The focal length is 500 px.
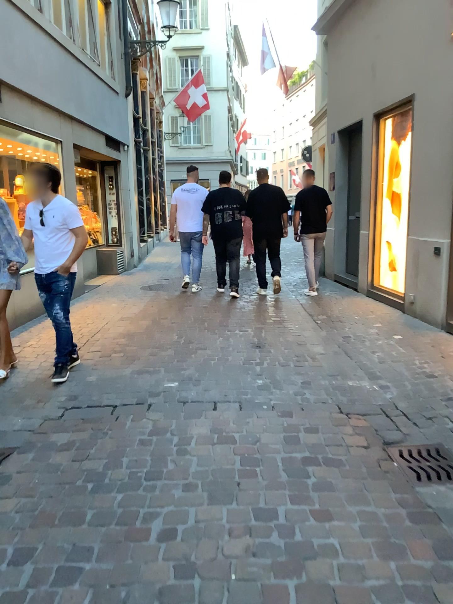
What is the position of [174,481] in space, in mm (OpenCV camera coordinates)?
(-236, 861, 2334)

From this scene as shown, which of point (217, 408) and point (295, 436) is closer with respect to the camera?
point (295, 436)

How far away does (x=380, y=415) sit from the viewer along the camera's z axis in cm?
316

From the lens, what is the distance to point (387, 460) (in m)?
2.60

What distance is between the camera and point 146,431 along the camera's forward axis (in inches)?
111

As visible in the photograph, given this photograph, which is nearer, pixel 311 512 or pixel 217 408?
pixel 311 512

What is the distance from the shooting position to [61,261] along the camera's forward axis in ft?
12.8

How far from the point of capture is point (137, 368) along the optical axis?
161 inches

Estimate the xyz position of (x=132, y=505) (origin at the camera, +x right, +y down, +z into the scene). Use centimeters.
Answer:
(-42, 94, 227)

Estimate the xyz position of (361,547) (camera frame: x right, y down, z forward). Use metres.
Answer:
(0.50, 0.93, 1.85)

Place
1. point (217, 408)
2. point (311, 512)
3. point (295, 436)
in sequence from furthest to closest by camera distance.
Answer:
point (217, 408), point (295, 436), point (311, 512)

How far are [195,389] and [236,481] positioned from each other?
1.26 metres

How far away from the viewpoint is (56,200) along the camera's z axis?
3.91 metres

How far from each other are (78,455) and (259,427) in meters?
1.01

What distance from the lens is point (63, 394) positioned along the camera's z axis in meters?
3.55

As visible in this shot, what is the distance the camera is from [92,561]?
1914mm

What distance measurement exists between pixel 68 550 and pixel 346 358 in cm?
294

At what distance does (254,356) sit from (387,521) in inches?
96.7

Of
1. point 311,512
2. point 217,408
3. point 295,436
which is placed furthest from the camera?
point 217,408

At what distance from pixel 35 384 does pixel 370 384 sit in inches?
99.9

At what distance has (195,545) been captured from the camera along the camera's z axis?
1.88 meters

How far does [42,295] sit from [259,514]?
2.54 meters
